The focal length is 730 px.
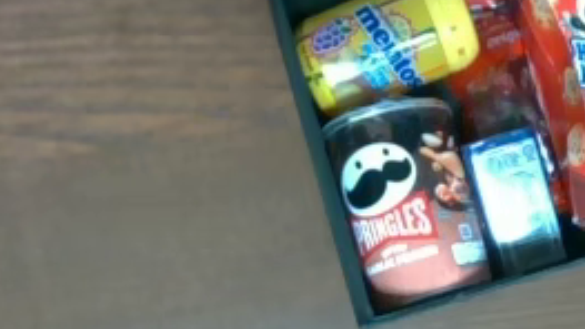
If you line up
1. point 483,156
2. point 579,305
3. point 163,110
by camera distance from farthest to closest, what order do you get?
point 163,110, point 579,305, point 483,156

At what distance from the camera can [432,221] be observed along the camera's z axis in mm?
349

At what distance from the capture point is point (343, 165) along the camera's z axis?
14.56 inches

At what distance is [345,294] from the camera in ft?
1.351

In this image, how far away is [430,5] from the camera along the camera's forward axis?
372mm

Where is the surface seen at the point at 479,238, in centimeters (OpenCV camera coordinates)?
(9.6, 3.8, 36.2)

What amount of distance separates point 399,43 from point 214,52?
12.6 centimetres

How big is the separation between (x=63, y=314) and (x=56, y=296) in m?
0.011

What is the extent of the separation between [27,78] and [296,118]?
15.3cm

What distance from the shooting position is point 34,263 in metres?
0.430

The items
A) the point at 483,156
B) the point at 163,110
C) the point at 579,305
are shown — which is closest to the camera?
the point at 483,156

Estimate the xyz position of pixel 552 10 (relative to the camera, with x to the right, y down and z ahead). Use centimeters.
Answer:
(12.8, -7.7, 34.7)

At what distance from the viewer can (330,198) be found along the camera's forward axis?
0.348 metres

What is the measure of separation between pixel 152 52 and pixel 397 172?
0.177 m

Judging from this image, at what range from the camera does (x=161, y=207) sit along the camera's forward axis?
17.02 inches

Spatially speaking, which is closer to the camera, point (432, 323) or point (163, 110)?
point (432, 323)

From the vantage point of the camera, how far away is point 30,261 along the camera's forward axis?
1.413ft

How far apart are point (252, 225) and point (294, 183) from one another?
0.034 meters

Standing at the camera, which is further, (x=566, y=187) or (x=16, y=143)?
(x=16, y=143)

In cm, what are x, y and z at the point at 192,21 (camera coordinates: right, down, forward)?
(-5.6, -8.4, 45.8)

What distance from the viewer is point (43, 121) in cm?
45.0

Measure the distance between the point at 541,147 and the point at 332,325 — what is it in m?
0.154
